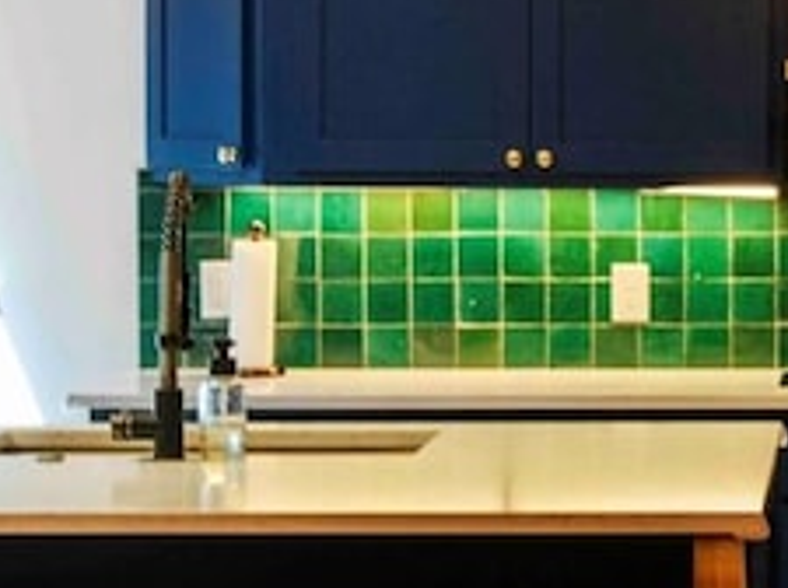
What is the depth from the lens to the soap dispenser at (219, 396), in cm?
541.4
